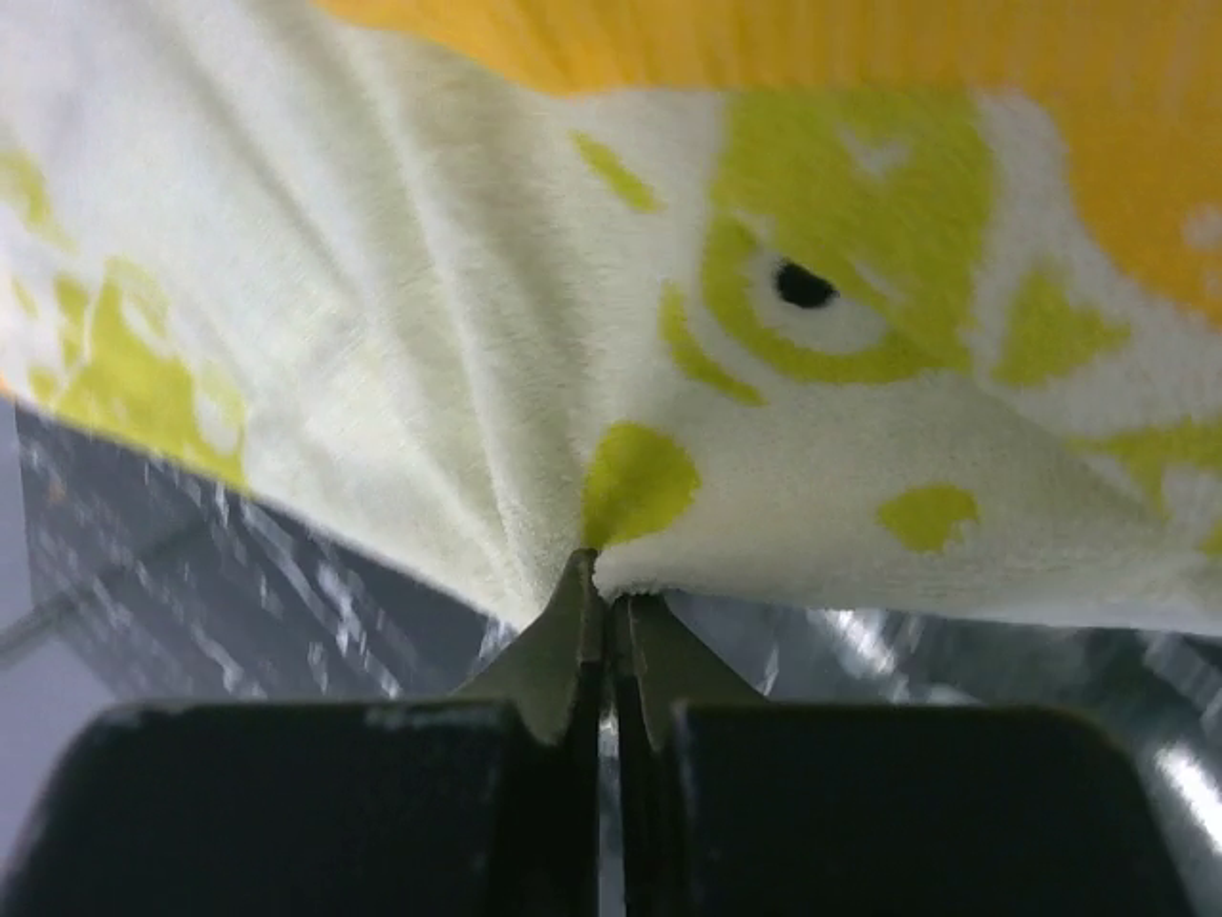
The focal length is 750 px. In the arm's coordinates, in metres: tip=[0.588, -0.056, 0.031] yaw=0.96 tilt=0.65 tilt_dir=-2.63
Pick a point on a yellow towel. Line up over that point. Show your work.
Yellow towel: at (629, 287)
Where the gripper would land: (619, 554)
Offset right in the picture ≈ 0.001 m
Offset up in the picture ≈ 0.056 m
Picture right, in the arm's axes = (cos(yaw), sin(yaw)) = (cos(0.96), sin(0.96)) = (0.574, 0.819)
Picture up, in the arm's axes = (-sin(yaw), cos(yaw)) = (-0.819, 0.574)
Move = offset right × picture right + offset up × picture up = 0.001 × (0.574, 0.819) + 0.056 × (-0.819, 0.574) = (-0.045, 0.033) m
Target = tip + move = (0.588, -0.056) + (-0.045, 0.033) = (0.543, -0.023) m
Distance to move = √((-0.045)² + 0.033²) = 0.056 m
Already lined up (within 0.02 m)? 0.056 ≥ 0.02, so no
